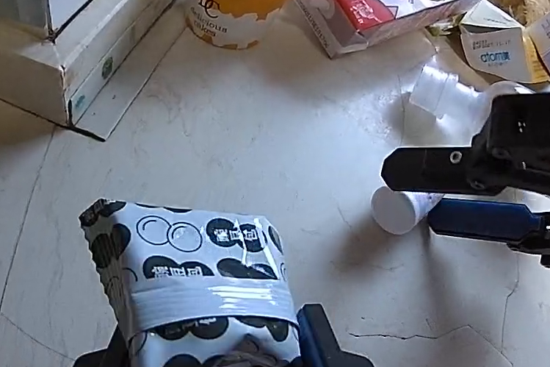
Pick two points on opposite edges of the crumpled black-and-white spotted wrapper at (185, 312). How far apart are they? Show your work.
True size ≈ 4.0 cm
Edge pixels: (115, 317), (295, 305)
Size in the image = √((295 − 115)² + (317 − 305)²) = 180 px
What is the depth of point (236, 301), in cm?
9.4
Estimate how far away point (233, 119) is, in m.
0.219
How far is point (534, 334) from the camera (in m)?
0.198
